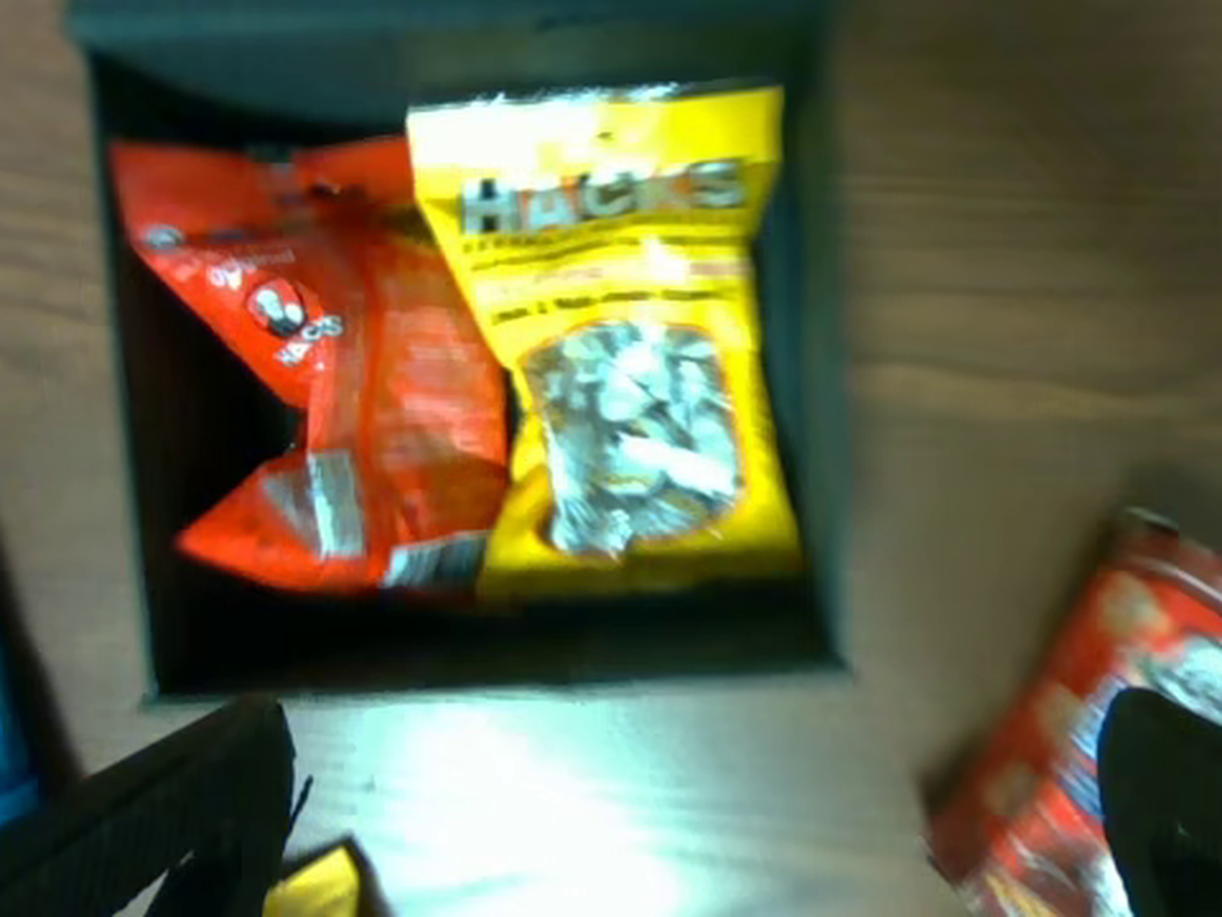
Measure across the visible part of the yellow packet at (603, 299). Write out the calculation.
Physical size ≈ 15.9 cm
Edges: (593, 93), (618, 589)
Size in the image = √((618 - 593)² + (589 - 93)²) = 497 px
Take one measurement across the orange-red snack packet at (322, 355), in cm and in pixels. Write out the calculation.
Physical size ≈ 13.7 cm
Edges: (288, 160), (363, 587)
Size in the image = √((363 - 288)² + (587 - 160)²) = 434 px
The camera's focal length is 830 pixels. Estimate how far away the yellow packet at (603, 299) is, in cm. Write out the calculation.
Depth = focal length · physical size / size in the image = 830 · 15.9 / 497 = 26.6 cm
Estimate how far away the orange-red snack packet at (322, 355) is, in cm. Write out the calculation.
Depth = focal length · physical size / size in the image = 830 · 13.7 / 434 = 26.2 cm
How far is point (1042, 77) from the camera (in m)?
0.294
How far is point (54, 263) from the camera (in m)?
0.294
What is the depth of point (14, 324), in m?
0.295
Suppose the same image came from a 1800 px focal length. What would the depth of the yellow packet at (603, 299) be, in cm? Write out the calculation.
Depth = focal length · physical size / size in the image = 1800 · 15.9 / 497 = 57.6 cm
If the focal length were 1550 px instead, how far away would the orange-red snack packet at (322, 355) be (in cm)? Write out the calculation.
Depth = focal length · physical size / size in the image = 1550 · 13.7 / 434 = 48.9 cm
